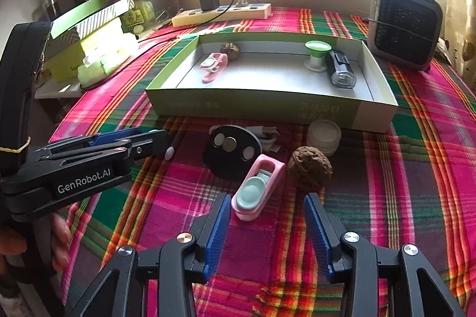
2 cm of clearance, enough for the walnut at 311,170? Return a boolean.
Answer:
false
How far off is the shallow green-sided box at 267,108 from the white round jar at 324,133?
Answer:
5.3 cm
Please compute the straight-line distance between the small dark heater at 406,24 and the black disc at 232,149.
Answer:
29.8 cm
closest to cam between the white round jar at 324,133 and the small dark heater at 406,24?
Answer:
the white round jar
